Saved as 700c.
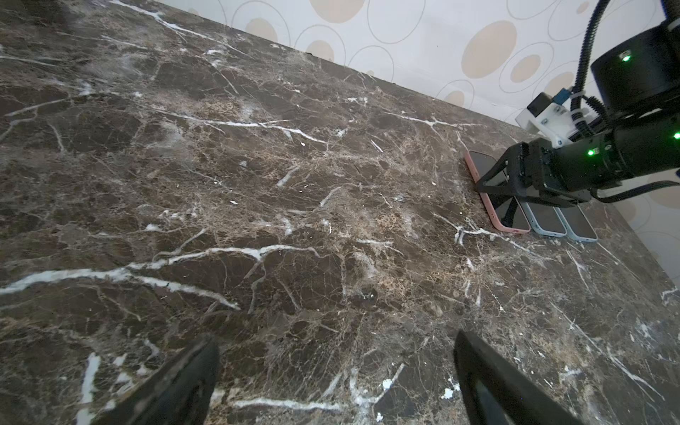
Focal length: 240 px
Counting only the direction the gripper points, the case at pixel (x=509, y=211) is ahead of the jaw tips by 10.7 inches.
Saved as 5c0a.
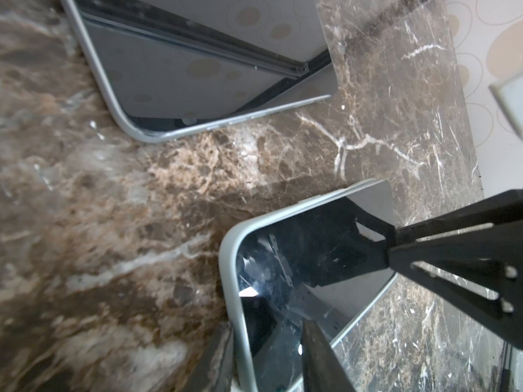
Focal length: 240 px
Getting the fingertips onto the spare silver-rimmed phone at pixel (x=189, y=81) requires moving 1.2 inches to the left, 3.3 inches up and 1.7 inches forward.
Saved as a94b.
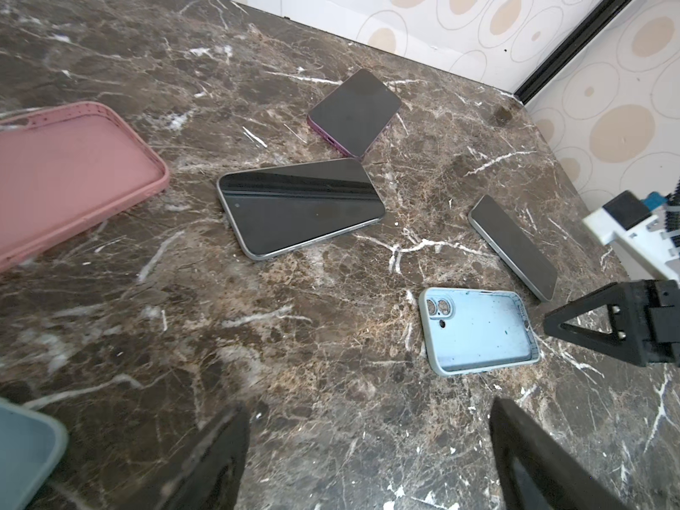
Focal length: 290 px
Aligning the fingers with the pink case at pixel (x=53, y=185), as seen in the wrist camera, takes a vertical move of 1.8 inches up.
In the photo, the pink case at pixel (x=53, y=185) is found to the left of the gripper.
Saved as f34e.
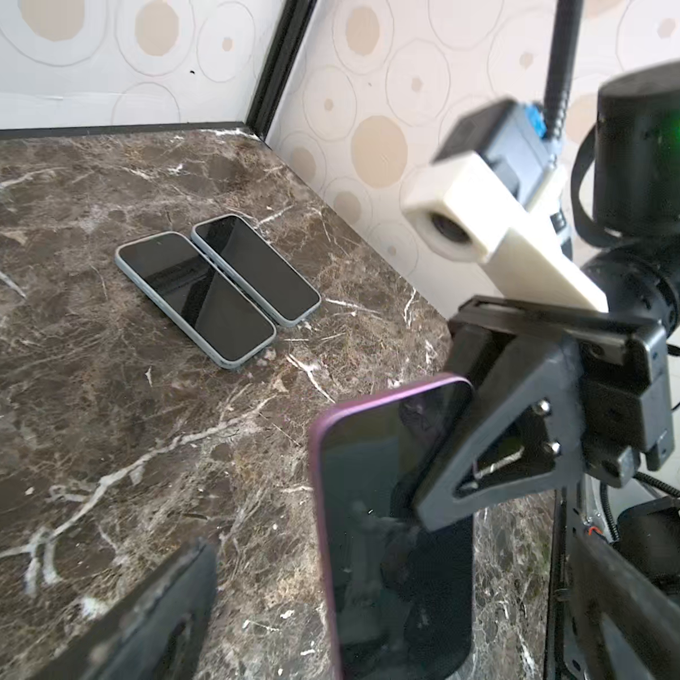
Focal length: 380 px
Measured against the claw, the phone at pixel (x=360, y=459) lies left.
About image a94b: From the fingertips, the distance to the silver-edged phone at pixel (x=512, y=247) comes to 13.7 inches.
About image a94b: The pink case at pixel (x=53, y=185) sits 6.9 inches from the camera.
